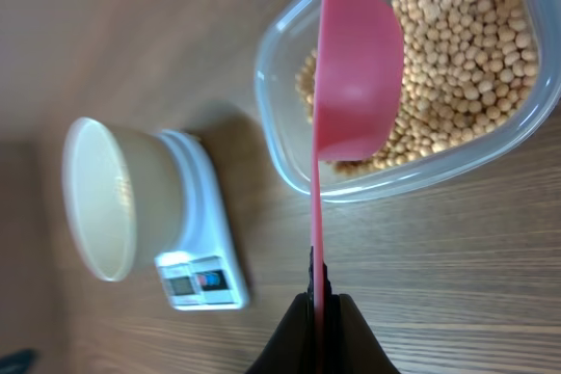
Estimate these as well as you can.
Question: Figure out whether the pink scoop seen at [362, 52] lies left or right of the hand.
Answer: Right.

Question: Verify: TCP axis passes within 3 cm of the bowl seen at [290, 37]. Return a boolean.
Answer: False

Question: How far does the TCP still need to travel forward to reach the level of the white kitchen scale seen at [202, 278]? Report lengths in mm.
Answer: About 239 mm.

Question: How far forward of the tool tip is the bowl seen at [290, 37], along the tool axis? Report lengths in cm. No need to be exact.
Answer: About 16 cm.

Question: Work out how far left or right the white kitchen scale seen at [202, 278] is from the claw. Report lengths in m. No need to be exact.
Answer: Left: 0.14 m.

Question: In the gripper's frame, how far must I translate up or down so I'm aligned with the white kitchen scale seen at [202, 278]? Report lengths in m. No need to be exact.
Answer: Down: 0.19 m.

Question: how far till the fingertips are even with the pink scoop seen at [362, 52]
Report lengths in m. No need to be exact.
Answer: About 0.05 m.

